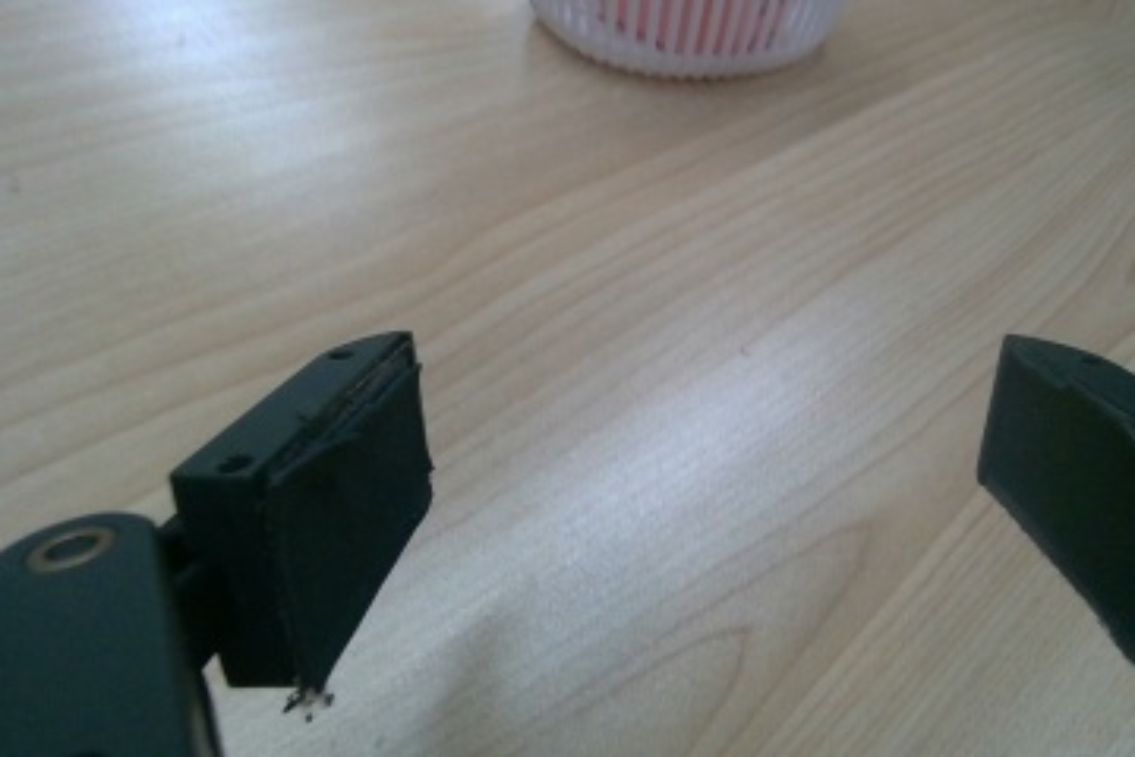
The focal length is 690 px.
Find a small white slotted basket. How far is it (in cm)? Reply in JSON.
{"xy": [663, 39], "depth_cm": 23.3}
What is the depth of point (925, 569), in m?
0.153
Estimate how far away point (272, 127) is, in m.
0.210
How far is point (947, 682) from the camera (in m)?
0.139
